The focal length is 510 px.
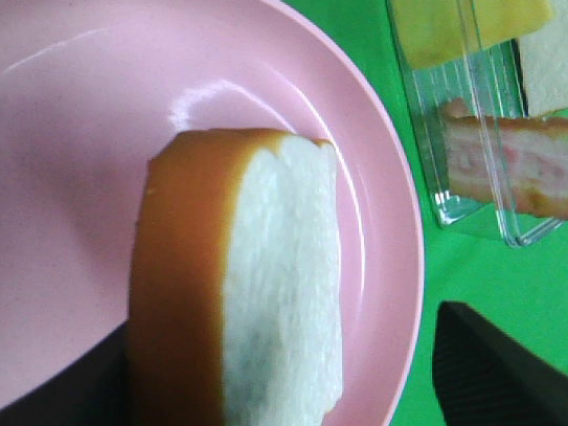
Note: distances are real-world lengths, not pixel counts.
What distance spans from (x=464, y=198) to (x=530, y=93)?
10.4cm

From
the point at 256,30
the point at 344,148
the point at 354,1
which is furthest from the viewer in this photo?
the point at 354,1

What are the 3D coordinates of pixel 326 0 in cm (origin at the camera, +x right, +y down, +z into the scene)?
(2.0, -9.8, 23.8)

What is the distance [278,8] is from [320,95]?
0.131 ft

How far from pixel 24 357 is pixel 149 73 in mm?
100

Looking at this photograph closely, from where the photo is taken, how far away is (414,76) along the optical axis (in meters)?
0.264

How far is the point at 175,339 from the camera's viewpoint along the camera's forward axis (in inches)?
3.21

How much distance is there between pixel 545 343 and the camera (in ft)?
1.116

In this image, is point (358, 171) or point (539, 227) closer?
point (358, 171)

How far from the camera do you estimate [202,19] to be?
0.181 meters

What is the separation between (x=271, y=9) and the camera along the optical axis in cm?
18.3

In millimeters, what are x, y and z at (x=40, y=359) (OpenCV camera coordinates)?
(-77, 46, 167)

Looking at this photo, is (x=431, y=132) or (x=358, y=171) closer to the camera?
(x=358, y=171)

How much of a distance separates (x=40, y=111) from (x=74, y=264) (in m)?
0.050

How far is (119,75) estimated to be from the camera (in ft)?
0.579

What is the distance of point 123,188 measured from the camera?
0.181 m

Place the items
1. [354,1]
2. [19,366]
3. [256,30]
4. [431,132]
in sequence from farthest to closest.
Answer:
[431,132] → [354,1] → [256,30] → [19,366]

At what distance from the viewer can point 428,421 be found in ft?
0.909

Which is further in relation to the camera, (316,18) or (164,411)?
(316,18)

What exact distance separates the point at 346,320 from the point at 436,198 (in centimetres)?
9.0

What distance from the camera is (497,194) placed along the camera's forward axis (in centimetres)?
23.5

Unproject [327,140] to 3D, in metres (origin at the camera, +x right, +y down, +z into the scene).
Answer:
(0.019, -0.031, 0.217)

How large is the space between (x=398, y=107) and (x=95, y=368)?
0.213m
